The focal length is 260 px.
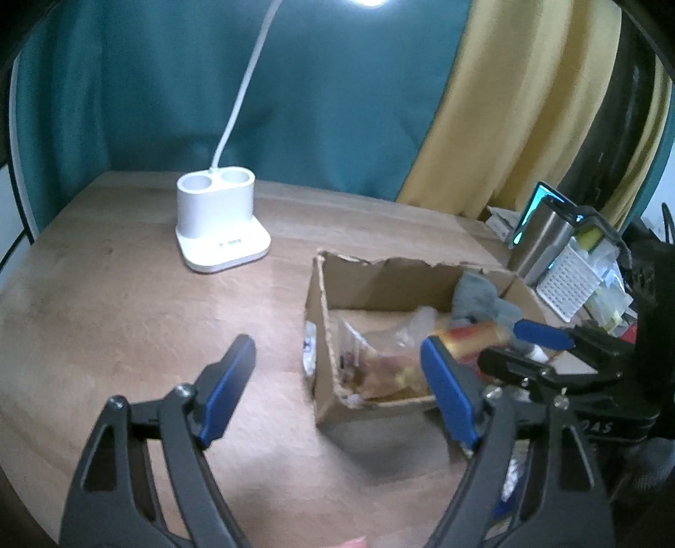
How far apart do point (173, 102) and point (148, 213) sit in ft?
0.61

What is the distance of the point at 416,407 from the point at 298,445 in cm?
8.6

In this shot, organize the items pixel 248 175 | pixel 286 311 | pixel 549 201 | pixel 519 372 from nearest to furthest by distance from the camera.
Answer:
pixel 519 372 < pixel 286 311 < pixel 248 175 < pixel 549 201

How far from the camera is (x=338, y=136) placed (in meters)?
0.38

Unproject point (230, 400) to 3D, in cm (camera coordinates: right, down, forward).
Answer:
(-3.9, 4.6, 8.0)

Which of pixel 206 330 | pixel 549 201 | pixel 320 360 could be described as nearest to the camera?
pixel 320 360

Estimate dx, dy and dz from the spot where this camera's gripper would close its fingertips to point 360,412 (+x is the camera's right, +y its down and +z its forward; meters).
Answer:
(0.013, 0.045, 0.003)

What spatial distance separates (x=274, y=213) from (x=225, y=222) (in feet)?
0.33

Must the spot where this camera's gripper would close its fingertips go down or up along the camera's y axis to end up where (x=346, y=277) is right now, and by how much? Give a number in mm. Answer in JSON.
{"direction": "up", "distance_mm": 32}

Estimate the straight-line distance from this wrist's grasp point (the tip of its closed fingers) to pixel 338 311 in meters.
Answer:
0.11

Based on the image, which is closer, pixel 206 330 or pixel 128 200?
pixel 206 330

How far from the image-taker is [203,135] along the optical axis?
0.34 m

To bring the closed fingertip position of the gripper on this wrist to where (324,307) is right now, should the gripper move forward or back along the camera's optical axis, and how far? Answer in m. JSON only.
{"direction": "forward", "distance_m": 0.032}

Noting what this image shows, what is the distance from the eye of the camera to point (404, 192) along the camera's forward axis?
47.9 cm

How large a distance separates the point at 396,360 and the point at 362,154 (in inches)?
13.99

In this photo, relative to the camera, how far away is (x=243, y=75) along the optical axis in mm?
275

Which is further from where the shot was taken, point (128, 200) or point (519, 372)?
point (128, 200)

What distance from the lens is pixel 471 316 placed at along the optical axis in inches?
8.73

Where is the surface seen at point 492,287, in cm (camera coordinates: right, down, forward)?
(15.5, 1.4, 22.7)

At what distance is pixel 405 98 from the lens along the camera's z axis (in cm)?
33.4

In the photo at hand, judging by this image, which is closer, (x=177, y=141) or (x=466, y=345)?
(x=466, y=345)

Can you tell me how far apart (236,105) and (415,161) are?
334 mm

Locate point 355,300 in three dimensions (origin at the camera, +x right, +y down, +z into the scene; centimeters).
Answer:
(1.6, 2.5, 24.0)

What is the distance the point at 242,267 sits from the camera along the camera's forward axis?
10.33 inches

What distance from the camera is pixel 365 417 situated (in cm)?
15.9

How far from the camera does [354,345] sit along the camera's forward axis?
167mm

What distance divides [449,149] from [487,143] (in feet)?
0.27
